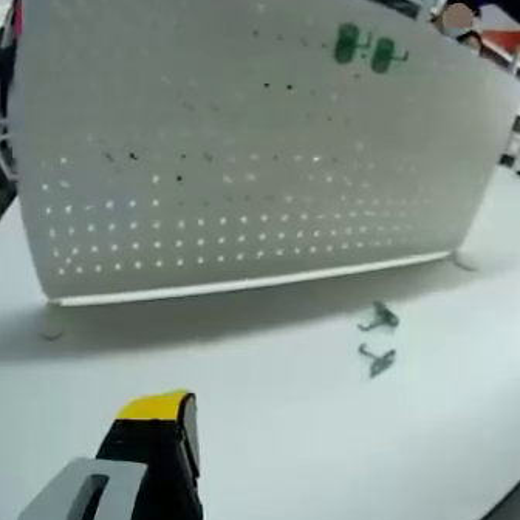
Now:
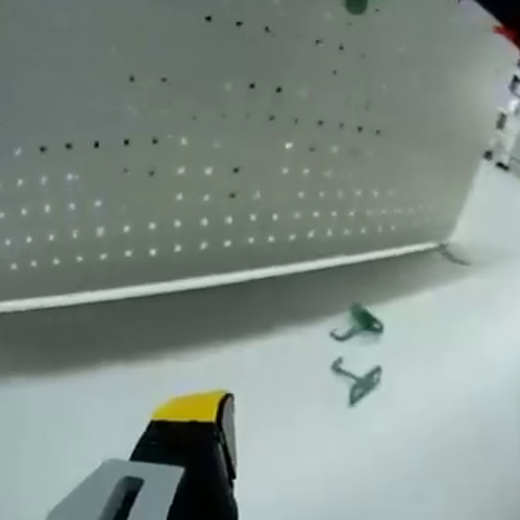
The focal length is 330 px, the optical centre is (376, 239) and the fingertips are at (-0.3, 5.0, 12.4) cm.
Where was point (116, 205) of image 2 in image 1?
[170, 224]
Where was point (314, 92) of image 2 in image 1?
[342, 135]
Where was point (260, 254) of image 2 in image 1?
[289, 263]
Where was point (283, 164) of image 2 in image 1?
[312, 192]
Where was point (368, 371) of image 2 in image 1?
[385, 358]
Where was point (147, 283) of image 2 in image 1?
[195, 285]
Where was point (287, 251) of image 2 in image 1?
[312, 260]
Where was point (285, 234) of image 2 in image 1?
[311, 247]
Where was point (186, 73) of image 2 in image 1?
[228, 115]
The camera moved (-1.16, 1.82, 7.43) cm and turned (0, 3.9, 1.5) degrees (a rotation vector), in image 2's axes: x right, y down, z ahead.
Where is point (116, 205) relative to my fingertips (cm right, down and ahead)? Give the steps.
Match in image 1: (170, 224)
Lens distortion: too large to triangulate
Estimated depth ~ 21.3 cm
Right of the camera ~ -21.9 cm
Down from the camera ~ -2.9 cm
Offset = (right, down, depth) - fingertips = (-21.9, -2.9, 21.3) - (-0.3, 5.0, 12.4) = (-21.6, -7.9, 8.9) cm
Between the fingers? no
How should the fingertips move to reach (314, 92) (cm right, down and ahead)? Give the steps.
Match in image 1: (342, 135)
Lens distortion: too large to triangulate
Estimated depth ~ 28.3 cm
Right of the camera ~ -5.8 cm
Down from the camera ~ -13.8 cm
Offset = (right, down, depth) - fingertips = (-5.8, -13.8, 28.3) - (-0.3, 5.0, 12.4) = (-5.5, -18.8, 15.9) cm
Between the fingers? no
